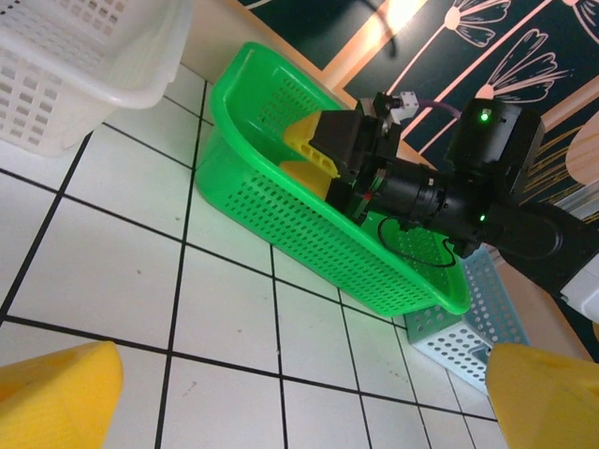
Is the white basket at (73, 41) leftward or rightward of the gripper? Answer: I'd say left.
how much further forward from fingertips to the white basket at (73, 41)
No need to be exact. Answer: That'd be 35 cm.
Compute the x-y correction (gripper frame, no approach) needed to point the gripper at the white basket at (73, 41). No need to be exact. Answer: Shift 23 cm left and 8 cm up.
